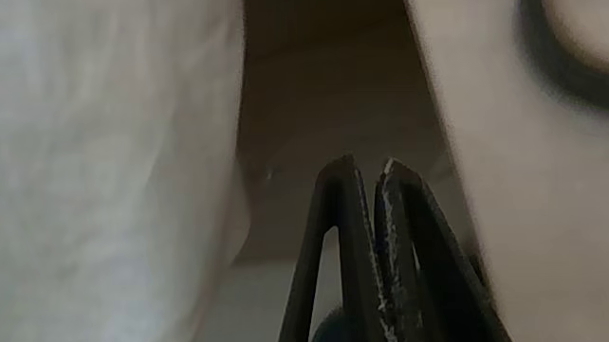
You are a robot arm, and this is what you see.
Measured in 3D, the distance from the surface at 47,122 to the surface at 36,273 is 1.9 in.
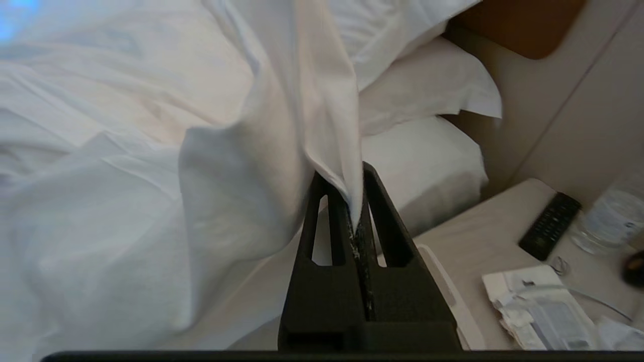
Measured in 3D, the distance from the surface at 607,103 to the surface at 494,172 is 10.6 in.
